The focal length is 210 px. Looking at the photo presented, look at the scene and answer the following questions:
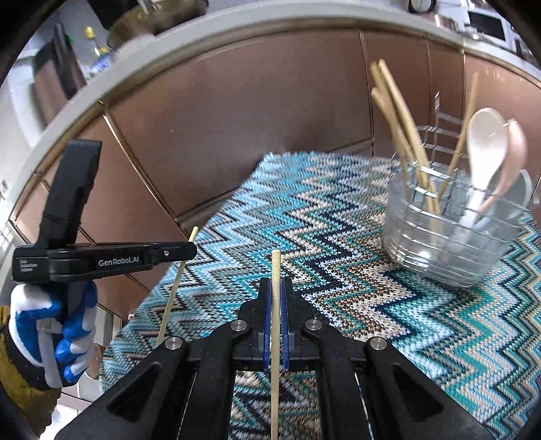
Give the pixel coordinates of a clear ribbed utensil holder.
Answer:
(450, 237)

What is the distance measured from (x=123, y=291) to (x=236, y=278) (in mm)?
575

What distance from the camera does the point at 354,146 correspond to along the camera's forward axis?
1.623 feet

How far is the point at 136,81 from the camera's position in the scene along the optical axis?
0.238 meters

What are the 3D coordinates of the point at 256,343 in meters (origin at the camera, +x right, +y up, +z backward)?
(-0.007, -0.040, -0.066)

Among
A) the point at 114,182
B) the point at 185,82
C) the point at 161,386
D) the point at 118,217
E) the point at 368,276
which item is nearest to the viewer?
the point at 161,386

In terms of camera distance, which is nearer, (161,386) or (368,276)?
(161,386)

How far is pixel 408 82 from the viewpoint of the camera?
1.279 feet

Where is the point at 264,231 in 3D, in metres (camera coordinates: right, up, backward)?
(-0.015, -0.001, -0.295)

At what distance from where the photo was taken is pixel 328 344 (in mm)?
61

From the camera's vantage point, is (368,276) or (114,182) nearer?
(368,276)

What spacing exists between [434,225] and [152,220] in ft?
1.719

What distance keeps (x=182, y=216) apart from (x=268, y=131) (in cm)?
28.0

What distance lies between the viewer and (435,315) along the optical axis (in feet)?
0.497

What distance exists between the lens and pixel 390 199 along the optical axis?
174mm

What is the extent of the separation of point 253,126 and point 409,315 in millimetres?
413

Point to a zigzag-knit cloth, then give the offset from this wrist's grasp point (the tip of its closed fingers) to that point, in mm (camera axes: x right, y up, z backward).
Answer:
[338, 244], offset (76, 20, -117)

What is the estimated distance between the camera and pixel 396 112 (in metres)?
0.134

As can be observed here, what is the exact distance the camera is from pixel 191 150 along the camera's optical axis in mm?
377
